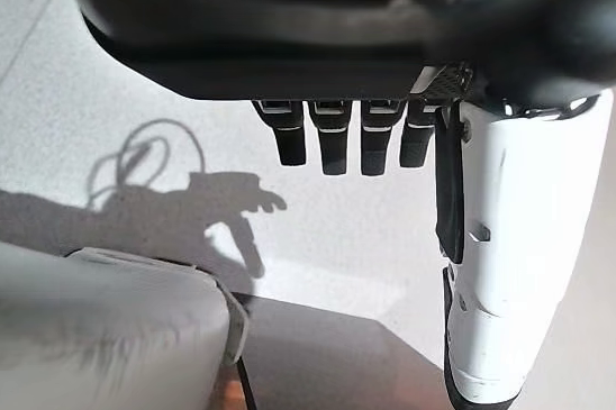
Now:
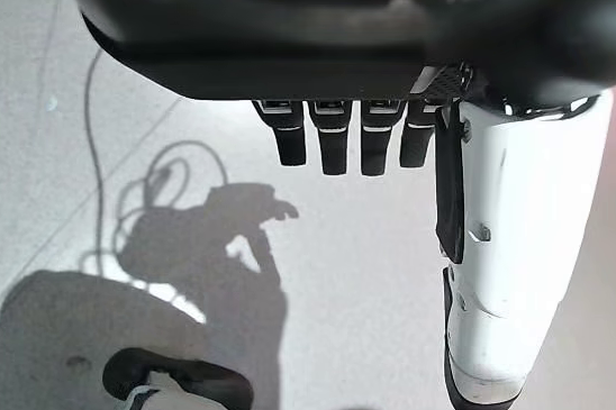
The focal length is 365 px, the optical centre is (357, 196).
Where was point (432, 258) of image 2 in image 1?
hidden
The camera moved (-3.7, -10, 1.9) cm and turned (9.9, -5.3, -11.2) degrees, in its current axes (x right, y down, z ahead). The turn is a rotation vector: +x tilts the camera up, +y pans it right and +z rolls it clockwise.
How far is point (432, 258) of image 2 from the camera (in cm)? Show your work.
Match in image 1: hidden, so can't triangulate
Depth by eye ~ 65.6 cm
